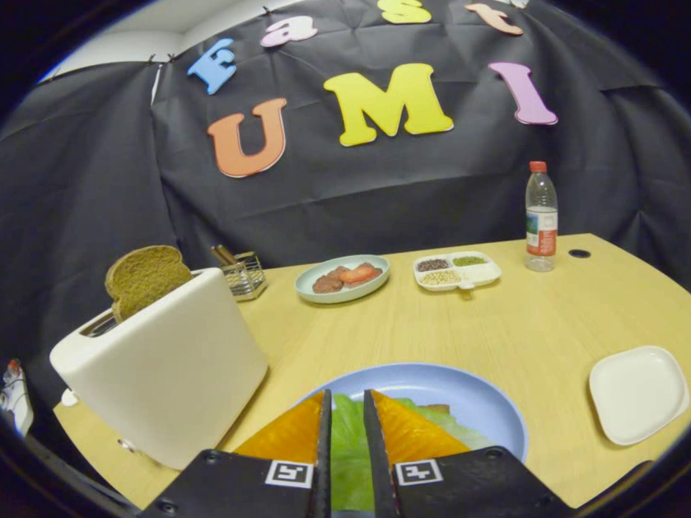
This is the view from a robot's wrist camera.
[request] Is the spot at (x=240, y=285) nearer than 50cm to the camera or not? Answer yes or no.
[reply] no
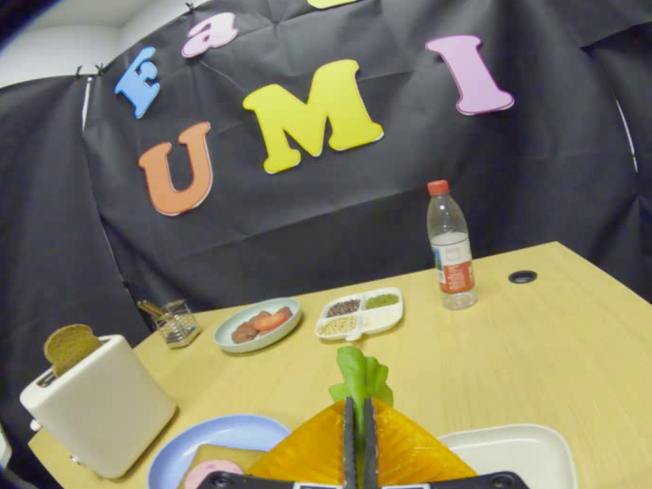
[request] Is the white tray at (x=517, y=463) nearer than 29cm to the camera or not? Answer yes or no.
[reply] yes
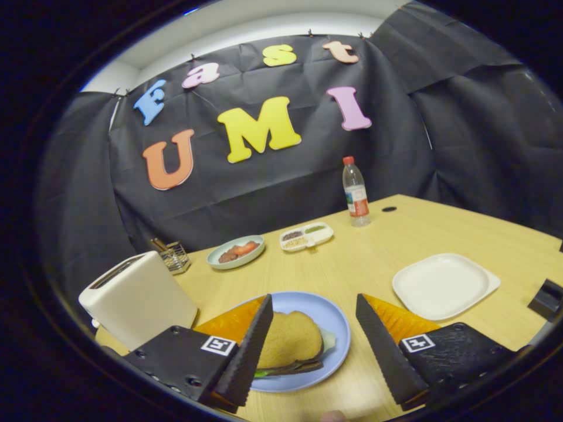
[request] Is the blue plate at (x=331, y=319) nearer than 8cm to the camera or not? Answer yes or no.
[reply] no
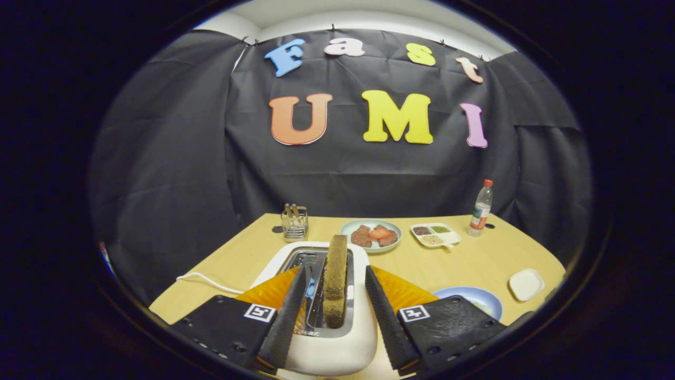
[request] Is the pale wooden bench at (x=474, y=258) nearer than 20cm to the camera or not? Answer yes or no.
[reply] no
